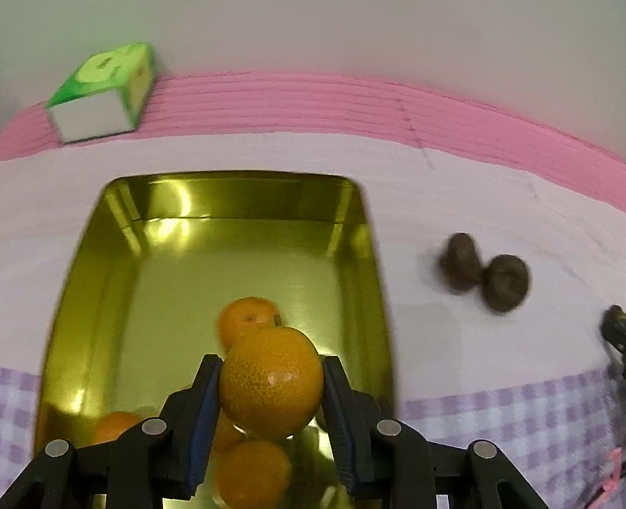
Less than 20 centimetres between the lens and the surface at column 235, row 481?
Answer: yes
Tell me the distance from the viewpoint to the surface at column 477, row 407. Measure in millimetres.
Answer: 184 millimetres
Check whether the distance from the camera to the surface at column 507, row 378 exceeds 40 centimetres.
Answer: no
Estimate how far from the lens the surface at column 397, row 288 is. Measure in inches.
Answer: 9.0 inches
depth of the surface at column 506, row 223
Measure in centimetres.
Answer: 28.5 centimetres
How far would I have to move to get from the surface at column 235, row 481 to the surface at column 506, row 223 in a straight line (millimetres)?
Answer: 309 millimetres
